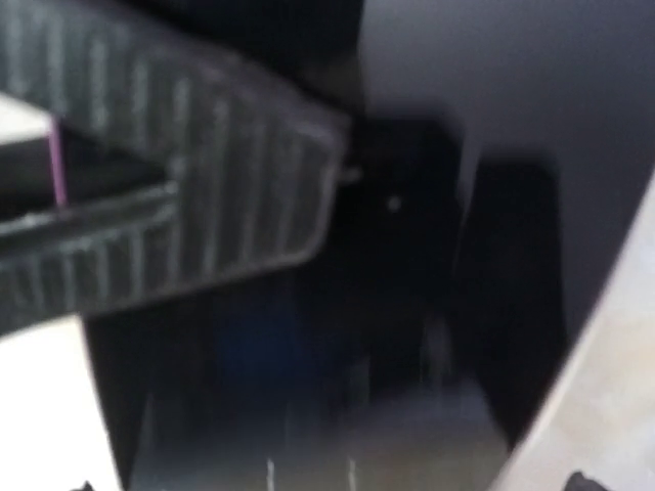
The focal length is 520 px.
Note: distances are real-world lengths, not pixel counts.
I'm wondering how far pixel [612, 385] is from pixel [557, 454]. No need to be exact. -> 1 in
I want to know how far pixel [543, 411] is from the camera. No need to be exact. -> 5 in
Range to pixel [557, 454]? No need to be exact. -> 5 in
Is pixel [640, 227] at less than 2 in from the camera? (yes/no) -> no
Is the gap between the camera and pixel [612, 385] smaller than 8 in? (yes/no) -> yes
